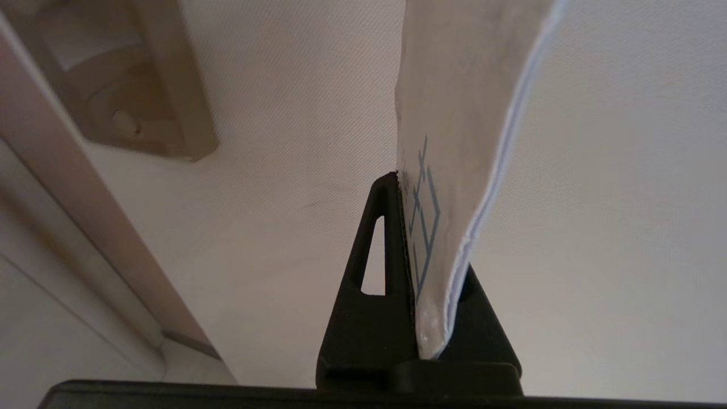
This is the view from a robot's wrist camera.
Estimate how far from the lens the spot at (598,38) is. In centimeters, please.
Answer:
12.9 centimeters
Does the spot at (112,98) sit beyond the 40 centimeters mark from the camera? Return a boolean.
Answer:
False
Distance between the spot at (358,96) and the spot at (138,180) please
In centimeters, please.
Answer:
19.1 centimeters
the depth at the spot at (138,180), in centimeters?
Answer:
26.6 centimeters
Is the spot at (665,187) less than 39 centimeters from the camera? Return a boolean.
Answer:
True
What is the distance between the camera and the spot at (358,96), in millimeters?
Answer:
171 millimeters
